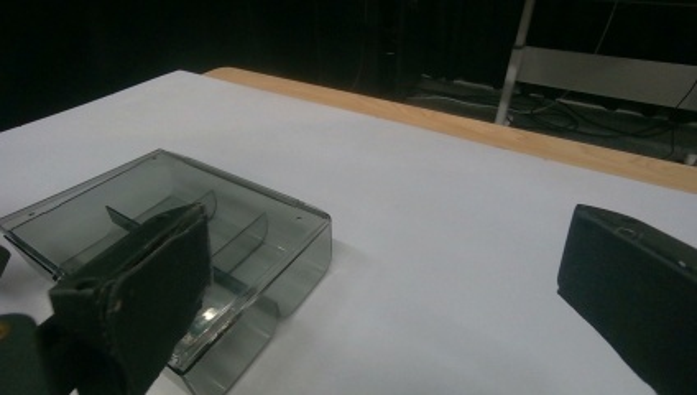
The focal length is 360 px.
- Please tell me the depth of the surface at (645, 130) as seen from the camera. Round it.
- Somewhere near 65 inches.
- Say which is nearer to the lens: the surface at (191, 379) or the box seen at (247, 214).
- The surface at (191, 379), by the look of it.
- the depth at the surface at (571, 33)? Round it.
- The depth is 61 inches.
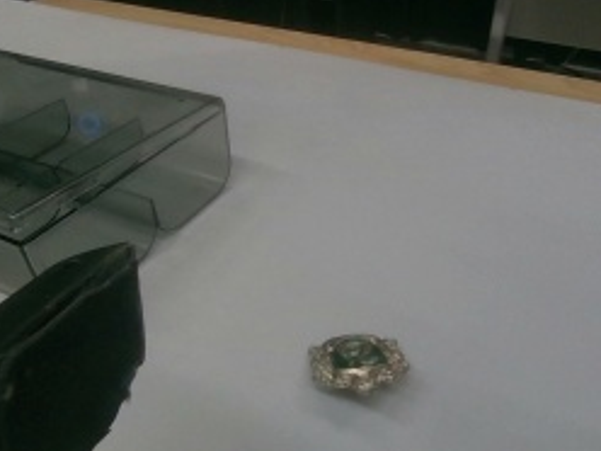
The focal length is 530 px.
- Please tell me the depth of the brooch seen at (357, 364) as seen from the camera. Round it.
- Somewhere near 7 inches.
- Say which is nearer to the lens: the surface at (197, 396) or the surface at (187, 185).
- The surface at (197, 396), by the look of it.
- the depth at the surface at (100, 64)? Round it.
- The depth is 17 inches.
